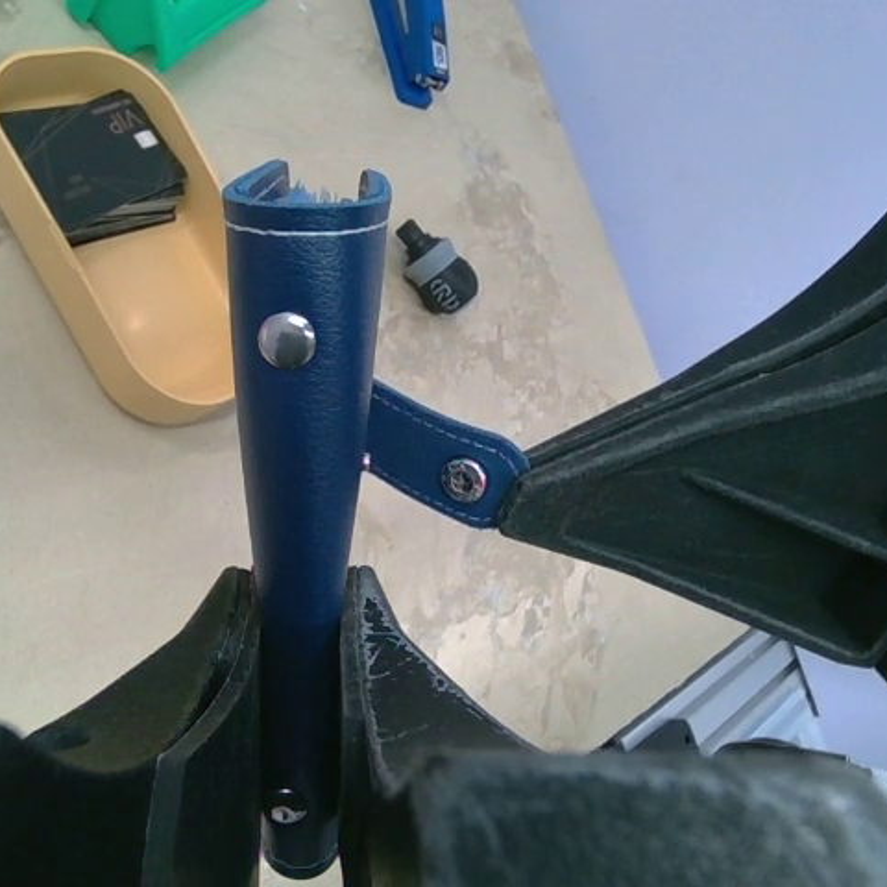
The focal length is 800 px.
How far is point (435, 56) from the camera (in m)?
0.584
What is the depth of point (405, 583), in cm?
47.6
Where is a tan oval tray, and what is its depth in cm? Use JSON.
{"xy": [139, 285], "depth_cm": 41.4}
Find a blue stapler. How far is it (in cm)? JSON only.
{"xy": [416, 74], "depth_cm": 59.3}
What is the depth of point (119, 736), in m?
0.071
